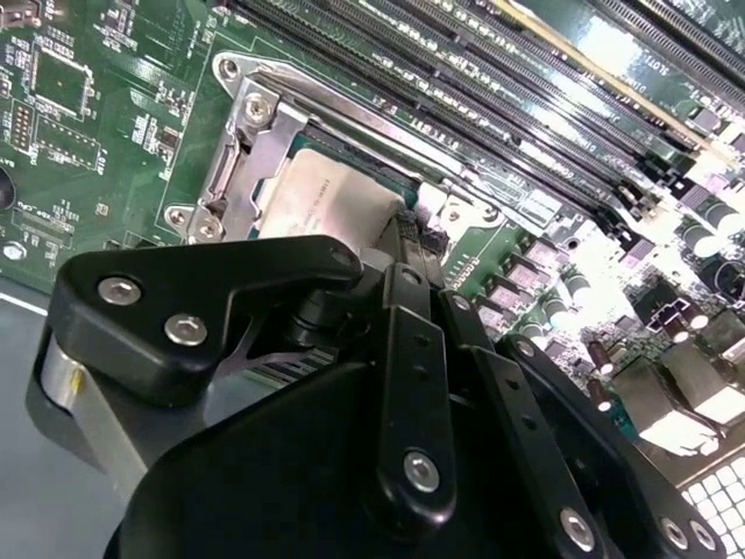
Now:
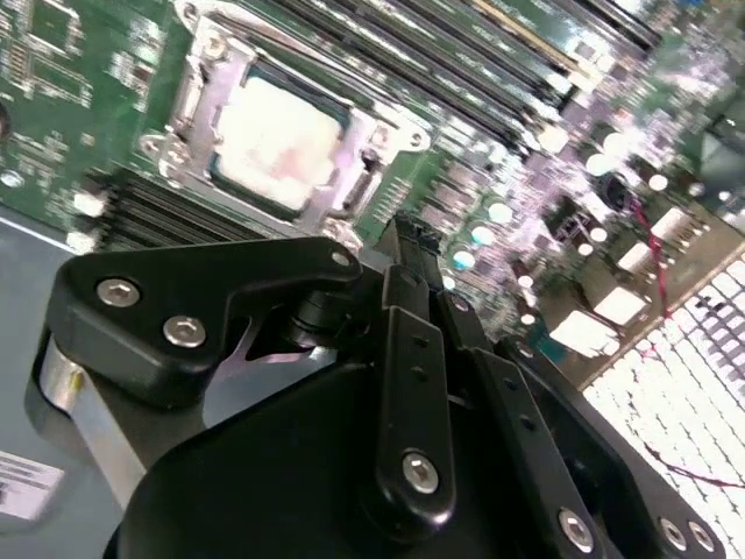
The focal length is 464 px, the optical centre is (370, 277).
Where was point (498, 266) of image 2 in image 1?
[572, 346]
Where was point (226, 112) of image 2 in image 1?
[269, 185]
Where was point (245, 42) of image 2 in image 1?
[295, 107]
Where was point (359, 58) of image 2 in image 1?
[430, 125]
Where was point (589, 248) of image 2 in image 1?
[685, 335]
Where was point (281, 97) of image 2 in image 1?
[334, 168]
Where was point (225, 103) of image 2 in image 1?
[268, 175]
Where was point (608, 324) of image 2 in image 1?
[704, 421]
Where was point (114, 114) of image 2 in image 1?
[134, 183]
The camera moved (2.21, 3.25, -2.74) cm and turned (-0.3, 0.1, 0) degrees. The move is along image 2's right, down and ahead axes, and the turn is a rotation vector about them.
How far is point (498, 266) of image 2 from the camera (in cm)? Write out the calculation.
Match in image 1: (572, 346)
Lens distortion: small
Corrected for the turn = (572, 346) rotated by (0.3, -0.1, 0) degrees = (571, 343)
Disparity in y = 343 - 266 = 77 px
Pixels from centre = 343 - 277 = 66 px
Depth = (focal length · move down - pixels from centre · move ahead) / disparity = (464 · 3.25 - 66 · (-2.74)) / 77 = (1508 - (-180.84)) / 77 = 1688.84 / 77 = 21.9 cm
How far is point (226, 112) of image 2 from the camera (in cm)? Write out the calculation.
Match in image 1: (269, 185)
Lens distortion: small
Corrected for the turn = (269, 185) rotated by (0.3, -0.1, 0) degrees = (268, 182)
Disparity in y = 182 - 112 = 70 px
Pixels from centre = 182 - 277 = -95 px
Depth = (focal length · move down - pixels from centre · move ahead) / disparity = (464 · 3.25 - (-95) · (-2.74)) / 70 = (1508 - 260.3) / 70 = 1247.7 / 70 = 17.8 cm
